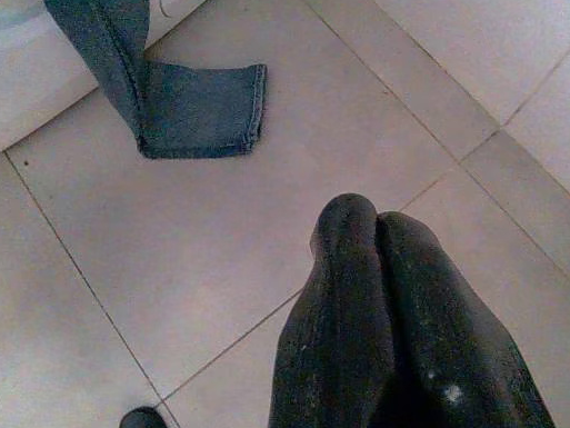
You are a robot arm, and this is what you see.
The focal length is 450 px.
Query: How far away from the viewer does point (211, 400) sit, in centimeters?
Result: 66.6
Query: Work out how far point (40, 168) is from the camera's viewpoint. Give it in centimeters.
Result: 75.6
Query: Say the depth of point (105, 380). Give it in centimeters.
Result: 68.0
Query: Depth estimate for point (25, 411), please. Give it in centimeters.
Result: 68.1
Query: Camera distance of point (338, 2), in centimeters?
Result: 80.6
Query: how far point (105, 380) from point (338, 2)
Give it in centimeters.
Result: 73.4
Query: Does point (513, 59) lie farther from the camera than point (479, 220)? Answer yes or no.
Result: No
Query: Distance of point (513, 59) relative to point (479, 220), in centimeters?
Result: 25.0
